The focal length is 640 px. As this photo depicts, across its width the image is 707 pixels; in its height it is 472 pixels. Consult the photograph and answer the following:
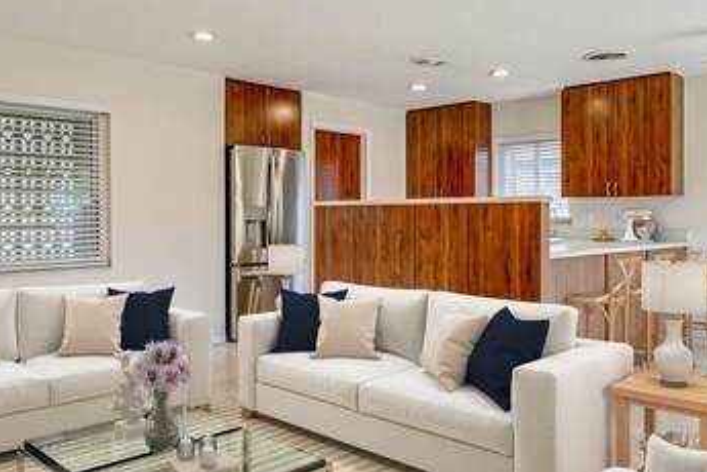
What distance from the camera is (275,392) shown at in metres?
3.77

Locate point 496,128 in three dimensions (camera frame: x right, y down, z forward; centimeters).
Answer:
(178, -133, 774)

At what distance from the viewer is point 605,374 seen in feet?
9.45

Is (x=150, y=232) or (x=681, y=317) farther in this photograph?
(x=150, y=232)

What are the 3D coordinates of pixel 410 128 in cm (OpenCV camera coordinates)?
(75, -139, 810)

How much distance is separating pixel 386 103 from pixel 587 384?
5430 millimetres

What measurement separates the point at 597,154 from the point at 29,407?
5.43 metres

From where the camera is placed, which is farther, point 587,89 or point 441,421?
point 587,89

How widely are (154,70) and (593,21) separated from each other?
3.65 metres

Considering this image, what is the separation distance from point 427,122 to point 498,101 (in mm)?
916

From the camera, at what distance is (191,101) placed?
19.3 ft

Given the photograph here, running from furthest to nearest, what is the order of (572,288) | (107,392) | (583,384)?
1. (572,288)
2. (107,392)
3. (583,384)

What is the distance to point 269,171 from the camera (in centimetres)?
637

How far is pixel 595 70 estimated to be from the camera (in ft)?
19.3

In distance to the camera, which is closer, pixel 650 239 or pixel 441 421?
pixel 441 421

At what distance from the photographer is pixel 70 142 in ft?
17.1

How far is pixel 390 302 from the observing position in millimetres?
3844

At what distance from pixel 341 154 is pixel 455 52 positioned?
2476 millimetres

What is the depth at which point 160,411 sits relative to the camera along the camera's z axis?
8.41 ft

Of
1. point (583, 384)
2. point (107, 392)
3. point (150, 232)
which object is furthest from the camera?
point (150, 232)

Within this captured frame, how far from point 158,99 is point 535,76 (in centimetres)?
359

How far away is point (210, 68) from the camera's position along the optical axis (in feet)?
19.1

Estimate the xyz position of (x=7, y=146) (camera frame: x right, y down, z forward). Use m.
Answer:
(-2.62, -0.68, 4.90)
